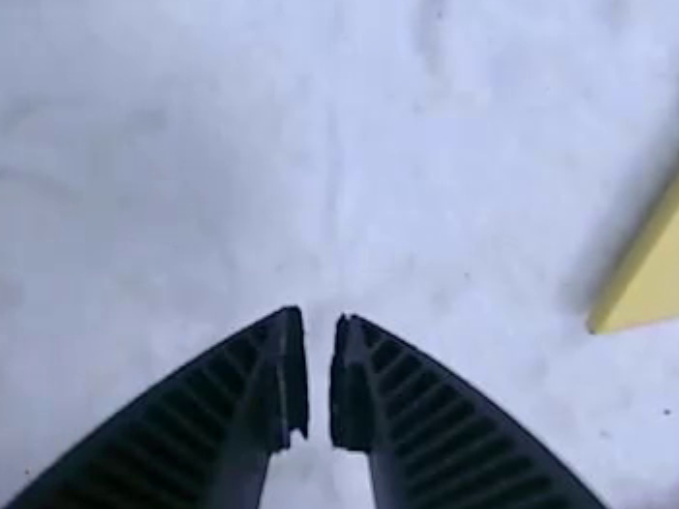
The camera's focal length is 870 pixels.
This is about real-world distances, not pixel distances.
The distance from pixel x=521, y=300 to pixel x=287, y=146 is 5.2 cm.
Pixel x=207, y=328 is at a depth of 17.3 cm.
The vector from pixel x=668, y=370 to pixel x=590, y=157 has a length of 4.2 cm.
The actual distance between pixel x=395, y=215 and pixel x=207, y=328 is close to 4.4 cm.
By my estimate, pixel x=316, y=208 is 16.4 cm from the camera.
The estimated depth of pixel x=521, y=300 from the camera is 16.3 cm.
